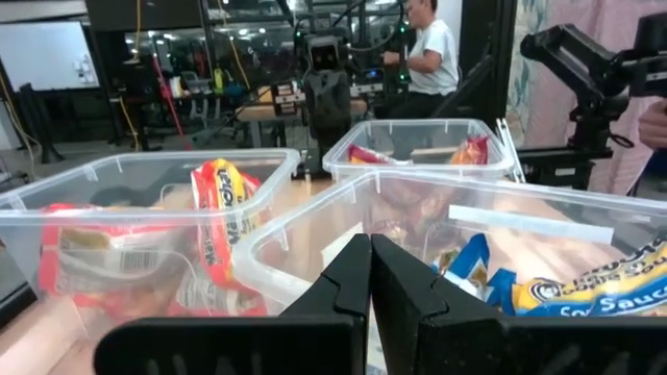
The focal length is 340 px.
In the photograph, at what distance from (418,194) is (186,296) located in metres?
0.23

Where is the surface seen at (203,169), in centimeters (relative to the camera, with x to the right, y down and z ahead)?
(-12.6, -2.0, 31.9)

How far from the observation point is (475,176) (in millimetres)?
310

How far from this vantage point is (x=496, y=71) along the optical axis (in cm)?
72.6

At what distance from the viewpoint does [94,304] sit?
0.992 ft

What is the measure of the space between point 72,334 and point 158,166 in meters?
0.20

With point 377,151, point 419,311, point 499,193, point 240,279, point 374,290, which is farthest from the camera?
point 377,151

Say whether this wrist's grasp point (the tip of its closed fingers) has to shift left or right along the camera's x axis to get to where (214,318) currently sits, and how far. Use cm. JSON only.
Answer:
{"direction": "left", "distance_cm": 2.3}

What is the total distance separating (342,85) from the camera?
0.52 m

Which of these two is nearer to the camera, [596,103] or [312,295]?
[312,295]

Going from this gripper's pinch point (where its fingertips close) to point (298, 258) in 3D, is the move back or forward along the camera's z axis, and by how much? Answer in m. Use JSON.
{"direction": "forward", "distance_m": 0.120}

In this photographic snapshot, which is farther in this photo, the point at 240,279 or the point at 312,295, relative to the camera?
the point at 240,279

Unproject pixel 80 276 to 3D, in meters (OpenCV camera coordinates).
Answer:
(-0.220, 0.074, 0.286)

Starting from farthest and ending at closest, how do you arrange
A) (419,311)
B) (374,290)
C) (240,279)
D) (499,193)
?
1. (499,193)
2. (240,279)
3. (374,290)
4. (419,311)

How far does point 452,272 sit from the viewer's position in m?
0.24

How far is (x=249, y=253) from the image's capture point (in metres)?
0.19

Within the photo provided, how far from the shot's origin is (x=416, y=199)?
0.32 meters

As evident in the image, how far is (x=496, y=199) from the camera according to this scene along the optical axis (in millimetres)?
274

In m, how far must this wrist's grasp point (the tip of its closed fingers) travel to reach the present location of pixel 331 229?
0.15

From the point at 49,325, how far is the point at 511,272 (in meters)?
0.46

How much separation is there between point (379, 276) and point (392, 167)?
245 mm

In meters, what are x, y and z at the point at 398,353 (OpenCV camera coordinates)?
(0.013, 0.035, 0.073)

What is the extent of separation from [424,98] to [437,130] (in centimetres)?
222.2

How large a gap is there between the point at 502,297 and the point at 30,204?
1.395 feet

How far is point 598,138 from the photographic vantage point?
77.8cm

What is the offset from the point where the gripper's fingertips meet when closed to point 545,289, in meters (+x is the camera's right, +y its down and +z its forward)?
(0.122, 0.043, 0.101)

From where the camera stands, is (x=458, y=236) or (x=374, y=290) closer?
(x=374, y=290)
